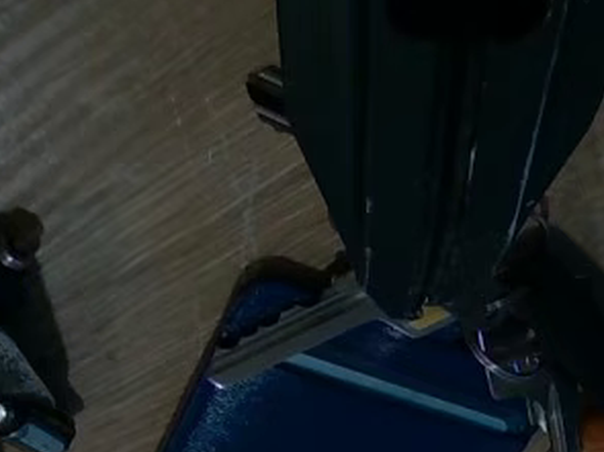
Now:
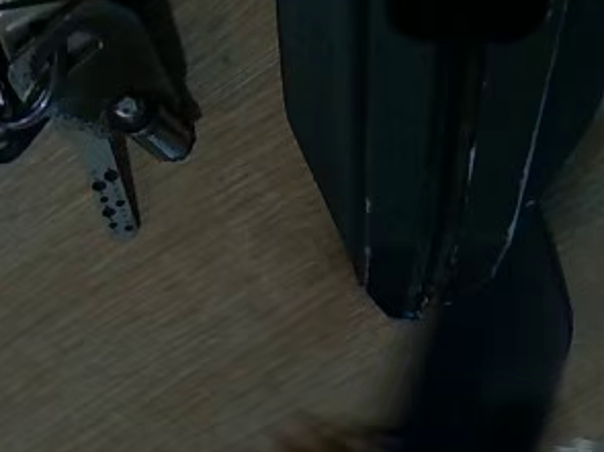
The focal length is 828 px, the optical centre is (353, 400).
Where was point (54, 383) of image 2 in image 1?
out of view
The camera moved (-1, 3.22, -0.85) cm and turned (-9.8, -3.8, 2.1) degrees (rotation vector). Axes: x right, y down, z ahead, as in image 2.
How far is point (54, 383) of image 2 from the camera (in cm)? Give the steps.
Same point in image 1: out of view, so can't triangulate
Depth by eye ≈ 20.0 cm
